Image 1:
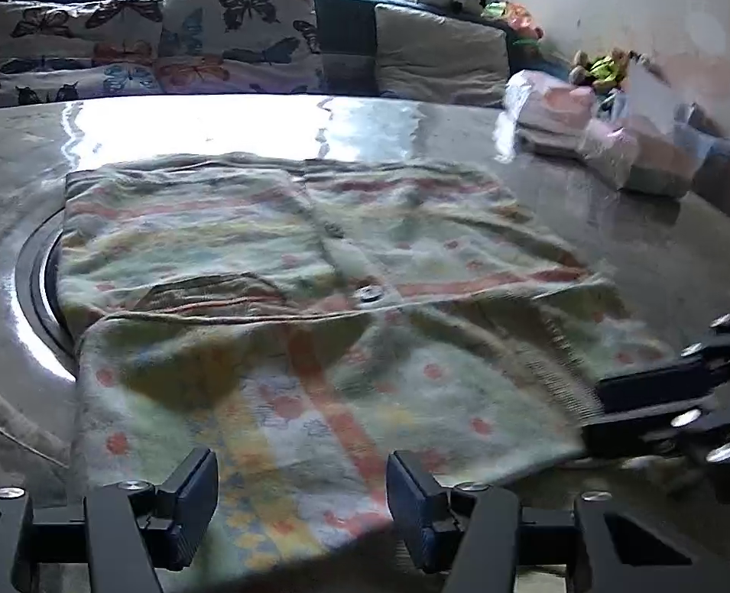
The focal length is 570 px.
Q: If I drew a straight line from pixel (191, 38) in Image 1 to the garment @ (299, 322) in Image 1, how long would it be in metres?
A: 1.791 meters
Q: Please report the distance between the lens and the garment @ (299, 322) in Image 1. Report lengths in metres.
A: 0.245 meters
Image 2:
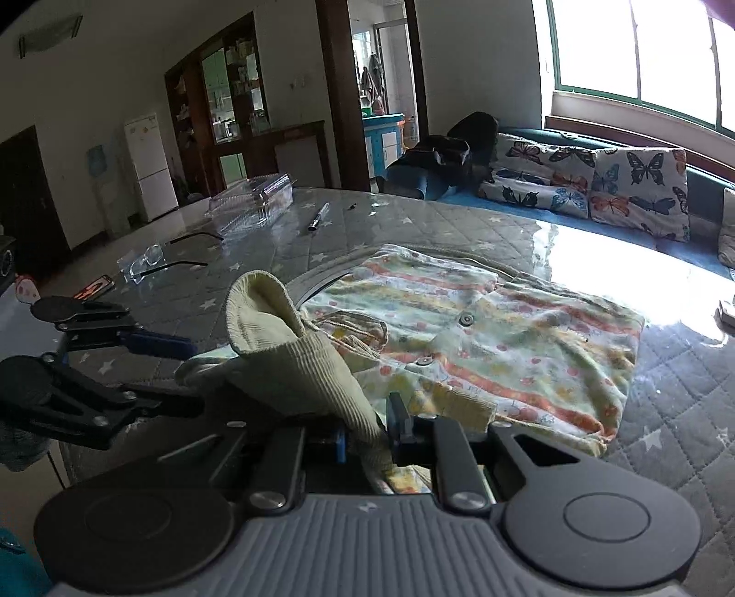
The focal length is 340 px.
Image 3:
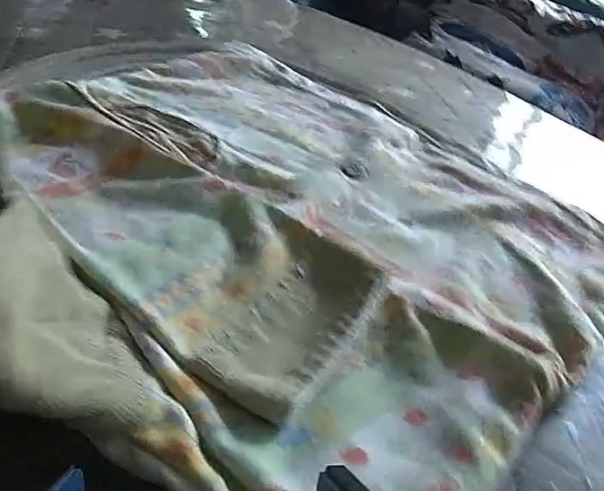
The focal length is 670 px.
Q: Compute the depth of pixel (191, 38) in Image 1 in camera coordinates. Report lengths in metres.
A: 1.710 meters
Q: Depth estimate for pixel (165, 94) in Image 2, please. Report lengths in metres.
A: 3.490 meters
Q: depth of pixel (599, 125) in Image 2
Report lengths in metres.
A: 1.578 meters
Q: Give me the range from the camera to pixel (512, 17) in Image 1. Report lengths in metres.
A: 2.384 meters
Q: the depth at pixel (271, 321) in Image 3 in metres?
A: 0.238 meters
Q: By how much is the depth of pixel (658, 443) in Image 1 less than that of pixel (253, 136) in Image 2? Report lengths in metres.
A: 2.360 meters
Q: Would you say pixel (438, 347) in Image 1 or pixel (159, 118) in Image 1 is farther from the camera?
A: pixel (159, 118) in Image 1
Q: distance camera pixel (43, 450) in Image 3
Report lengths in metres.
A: 0.179 meters
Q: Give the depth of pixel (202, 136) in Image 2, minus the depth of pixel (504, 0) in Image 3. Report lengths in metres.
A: 2.003 meters
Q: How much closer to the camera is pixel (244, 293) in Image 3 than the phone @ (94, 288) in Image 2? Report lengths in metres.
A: 0.262 meters
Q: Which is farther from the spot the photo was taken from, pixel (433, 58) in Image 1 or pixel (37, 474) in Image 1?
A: pixel (433, 58) in Image 1
